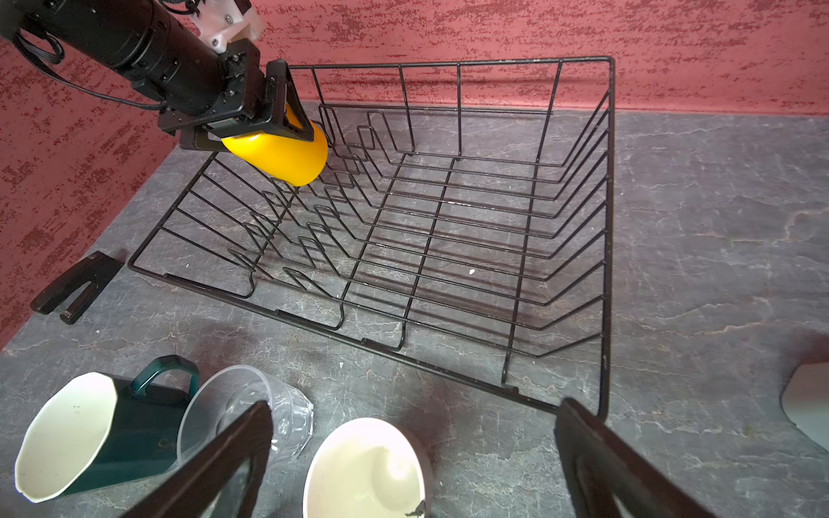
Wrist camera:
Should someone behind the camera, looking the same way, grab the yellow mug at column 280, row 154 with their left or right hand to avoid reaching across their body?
Left

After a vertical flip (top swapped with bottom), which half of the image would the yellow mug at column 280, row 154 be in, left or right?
Left

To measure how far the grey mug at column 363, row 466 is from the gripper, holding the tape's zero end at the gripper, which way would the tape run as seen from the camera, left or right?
Left

